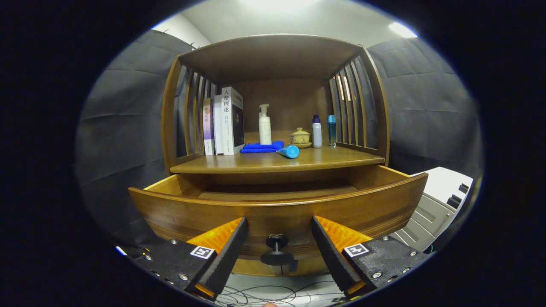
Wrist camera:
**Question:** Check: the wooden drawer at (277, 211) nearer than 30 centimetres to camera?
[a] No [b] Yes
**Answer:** [b]

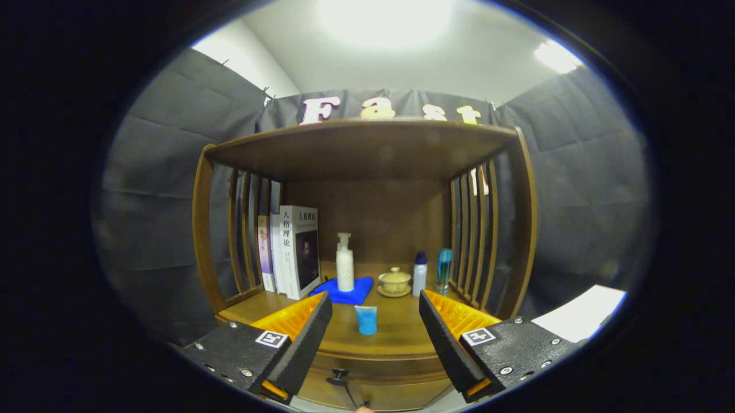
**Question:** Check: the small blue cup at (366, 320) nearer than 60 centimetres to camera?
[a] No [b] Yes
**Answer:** [b]

